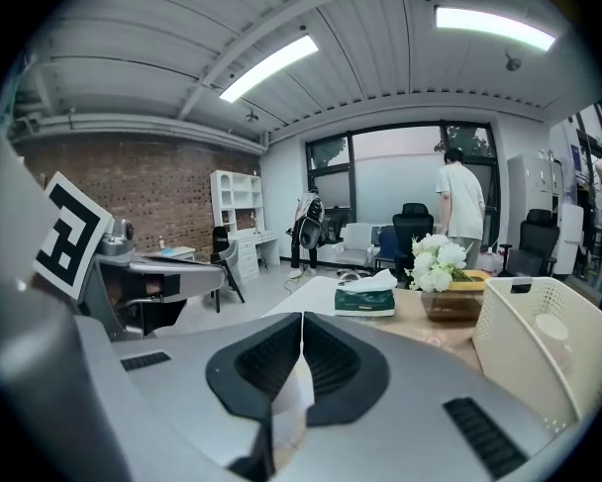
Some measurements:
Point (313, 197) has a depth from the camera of 231 cm.
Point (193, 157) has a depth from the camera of 205 cm.
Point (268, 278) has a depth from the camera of 253 cm.
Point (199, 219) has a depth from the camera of 227 cm.
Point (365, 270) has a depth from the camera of 228 cm.
